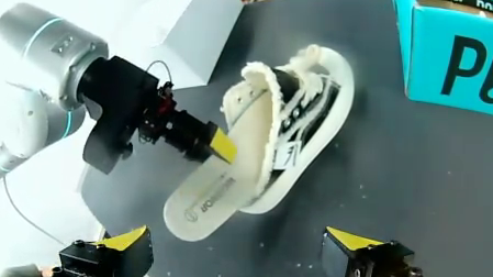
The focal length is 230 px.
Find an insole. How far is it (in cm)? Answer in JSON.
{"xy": [219, 187], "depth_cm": 25.6}
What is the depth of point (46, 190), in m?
1.166
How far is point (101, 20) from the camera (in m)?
1.217
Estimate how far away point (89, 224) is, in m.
1.461
